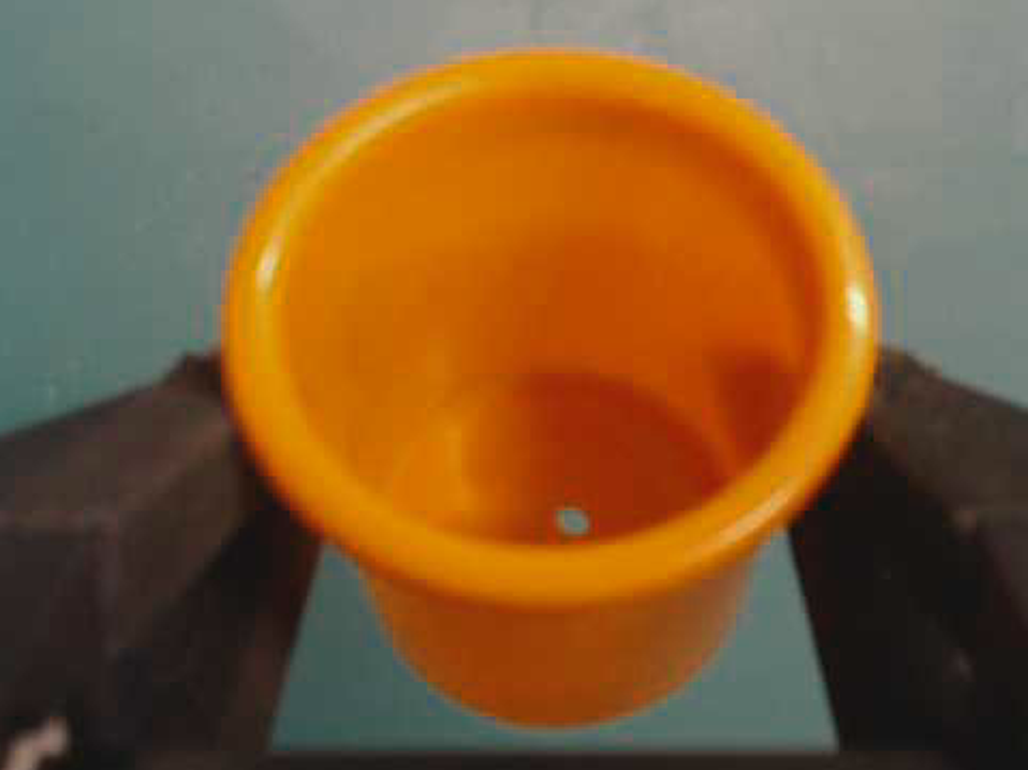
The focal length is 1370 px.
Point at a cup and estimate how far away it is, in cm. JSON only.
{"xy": [548, 346], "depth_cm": 15.5}
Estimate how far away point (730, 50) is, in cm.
27.5
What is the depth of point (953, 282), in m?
0.241
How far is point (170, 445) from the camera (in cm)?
9.9
